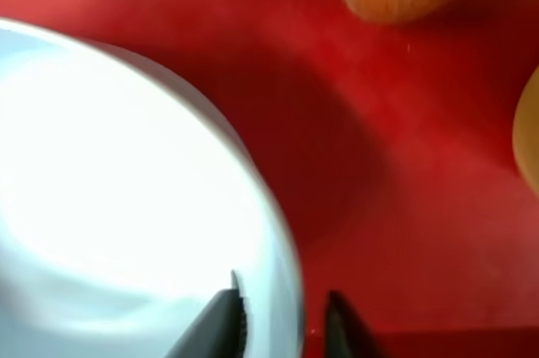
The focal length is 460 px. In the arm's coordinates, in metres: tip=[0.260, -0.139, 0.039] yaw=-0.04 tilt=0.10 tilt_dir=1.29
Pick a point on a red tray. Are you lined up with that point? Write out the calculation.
Red tray: at (367, 107)
Spot straight below the gripper: (279, 204)
Gap right in the picture ≈ 0.025 m
Gap up in the picture ≈ 0.031 m
Picture right, in the arm's axes = (cos(yaw), sin(yaw)) = (cos(-0.04), sin(-0.04)) = (0.999, -0.040)
Picture up, in the arm's axes = (-sin(yaw), cos(yaw)) = (0.040, 0.999)
Move = gap right × picture right + gap up × picture up = 0.025 × (0.999, -0.040) + 0.031 × (0.040, 0.999) = (0.026, 0.030) m
Goal = tip + move = (0.260, -0.139) + (0.026, 0.030) = (0.286, -0.109) m
Distance to move = √(0.026² + 0.030²) = 0.040 m
Lined up (within 0.02 m)? 0.040 ≥ 0.02, so no
